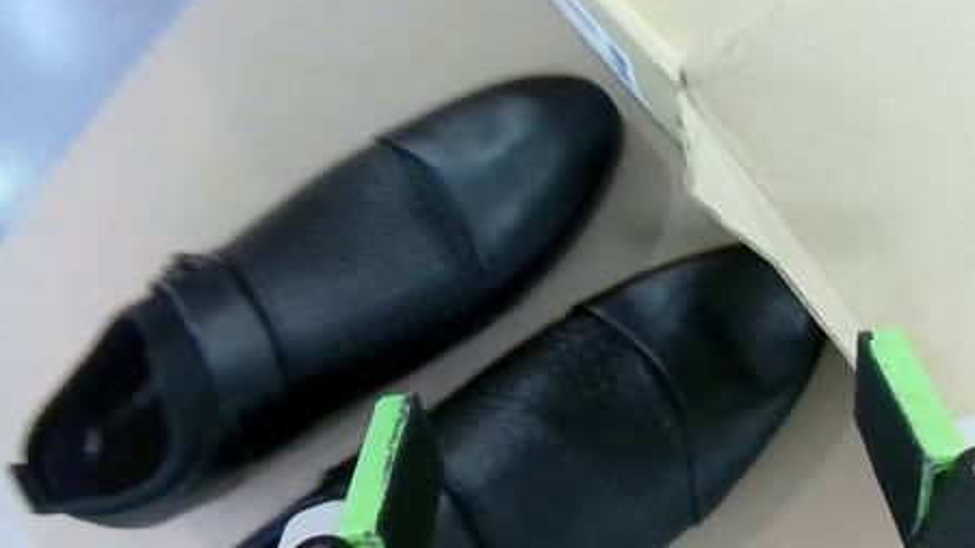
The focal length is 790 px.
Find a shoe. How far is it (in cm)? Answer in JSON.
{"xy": [391, 258], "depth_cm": 26.3}
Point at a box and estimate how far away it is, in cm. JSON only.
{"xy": [934, 24], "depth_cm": 17.6}
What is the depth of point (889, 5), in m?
0.174
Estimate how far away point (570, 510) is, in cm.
23.6
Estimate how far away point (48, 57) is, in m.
1.663
